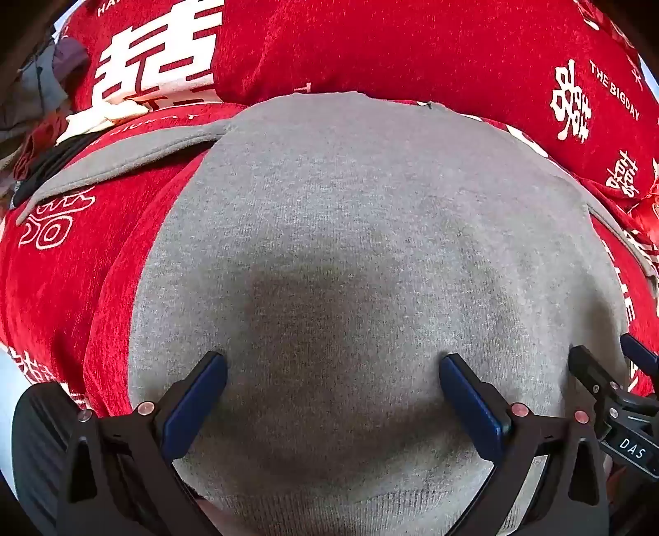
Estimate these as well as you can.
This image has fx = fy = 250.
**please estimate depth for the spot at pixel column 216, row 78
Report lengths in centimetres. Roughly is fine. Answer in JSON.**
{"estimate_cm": 33}

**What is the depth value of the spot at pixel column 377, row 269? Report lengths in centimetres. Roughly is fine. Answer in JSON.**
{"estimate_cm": 13}

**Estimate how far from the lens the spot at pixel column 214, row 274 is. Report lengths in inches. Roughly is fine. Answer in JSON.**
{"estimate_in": 5}

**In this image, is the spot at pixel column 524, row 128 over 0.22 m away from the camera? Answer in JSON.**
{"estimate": true}

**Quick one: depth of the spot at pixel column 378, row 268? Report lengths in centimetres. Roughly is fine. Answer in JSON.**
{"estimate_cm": 13}

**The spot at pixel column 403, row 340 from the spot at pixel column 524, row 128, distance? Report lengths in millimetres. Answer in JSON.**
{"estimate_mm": 549}

